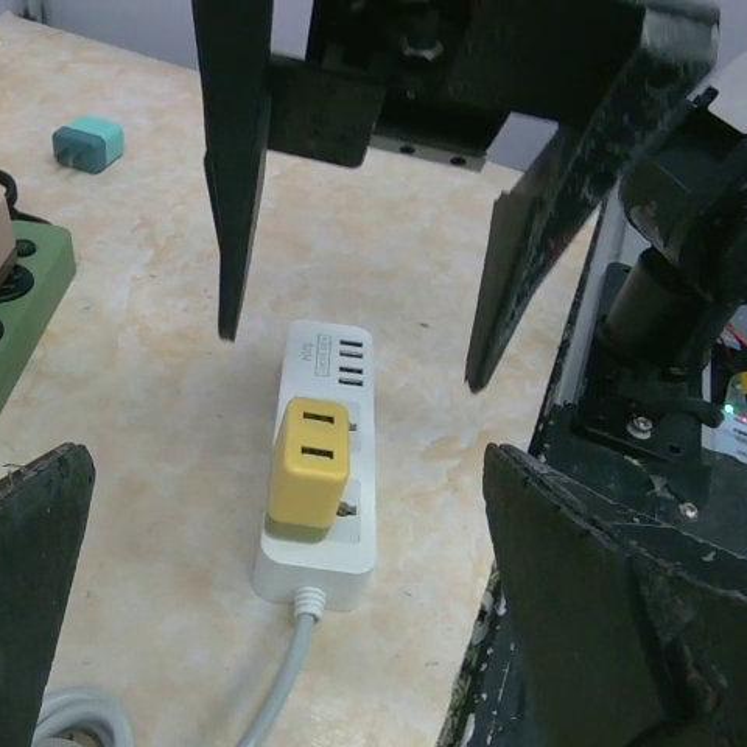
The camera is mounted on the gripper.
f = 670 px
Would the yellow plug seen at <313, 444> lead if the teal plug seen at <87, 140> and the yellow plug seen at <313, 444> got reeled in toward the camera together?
yes
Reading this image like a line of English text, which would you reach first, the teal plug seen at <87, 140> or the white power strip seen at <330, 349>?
the teal plug
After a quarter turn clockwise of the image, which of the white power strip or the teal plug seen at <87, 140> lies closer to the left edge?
the white power strip
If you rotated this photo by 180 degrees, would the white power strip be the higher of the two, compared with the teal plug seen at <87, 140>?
yes
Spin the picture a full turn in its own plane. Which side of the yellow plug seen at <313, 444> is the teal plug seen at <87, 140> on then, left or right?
left
